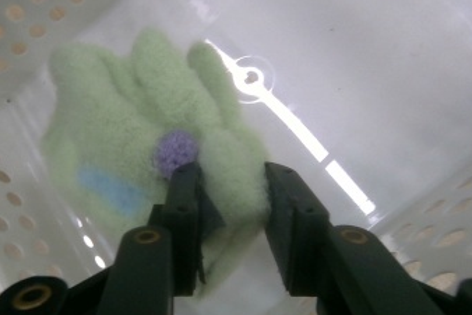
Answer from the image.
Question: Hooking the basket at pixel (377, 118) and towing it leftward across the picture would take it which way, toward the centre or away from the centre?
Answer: toward the centre

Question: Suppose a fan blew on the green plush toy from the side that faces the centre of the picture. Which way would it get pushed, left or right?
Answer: left

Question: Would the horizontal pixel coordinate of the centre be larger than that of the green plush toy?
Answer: yes

